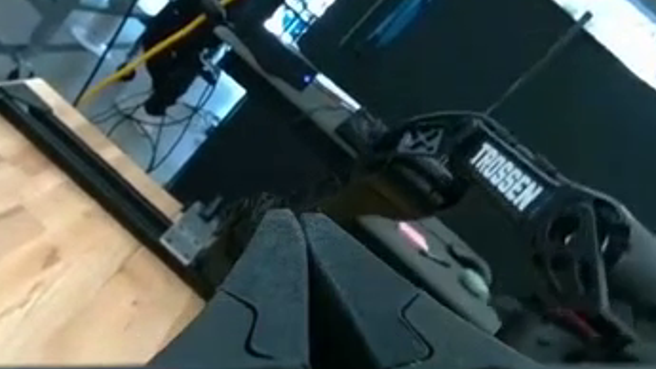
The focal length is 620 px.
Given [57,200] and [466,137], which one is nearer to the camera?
[466,137]

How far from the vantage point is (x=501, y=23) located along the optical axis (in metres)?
2.488

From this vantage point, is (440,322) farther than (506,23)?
No

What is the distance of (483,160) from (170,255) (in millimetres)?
464

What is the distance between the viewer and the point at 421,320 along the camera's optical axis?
2.76 inches

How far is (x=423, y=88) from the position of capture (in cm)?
254.2

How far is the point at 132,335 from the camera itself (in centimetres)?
64.1

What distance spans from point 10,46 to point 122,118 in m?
0.647

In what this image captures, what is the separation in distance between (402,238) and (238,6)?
0.562 m

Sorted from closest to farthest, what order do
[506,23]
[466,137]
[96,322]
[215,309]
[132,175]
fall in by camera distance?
[215,309], [466,137], [96,322], [132,175], [506,23]

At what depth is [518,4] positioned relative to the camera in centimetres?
247.2

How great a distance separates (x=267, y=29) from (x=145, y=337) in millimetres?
699

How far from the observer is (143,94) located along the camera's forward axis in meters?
3.308

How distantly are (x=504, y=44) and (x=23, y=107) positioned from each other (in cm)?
208.3

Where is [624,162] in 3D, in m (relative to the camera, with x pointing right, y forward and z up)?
(1.133, 2.534, 0.091)

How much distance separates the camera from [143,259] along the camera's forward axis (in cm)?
76.5

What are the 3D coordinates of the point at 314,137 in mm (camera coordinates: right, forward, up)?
(-27, 1120, 85)

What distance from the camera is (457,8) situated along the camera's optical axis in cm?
248.8

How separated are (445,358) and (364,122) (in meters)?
1.183

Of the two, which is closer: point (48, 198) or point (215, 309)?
point (215, 309)

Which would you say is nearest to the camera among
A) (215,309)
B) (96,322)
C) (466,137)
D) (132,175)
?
(215,309)

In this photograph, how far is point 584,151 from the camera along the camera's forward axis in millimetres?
2540

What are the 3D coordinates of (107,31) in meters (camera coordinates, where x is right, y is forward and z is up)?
(-1.218, 3.229, 0.844)
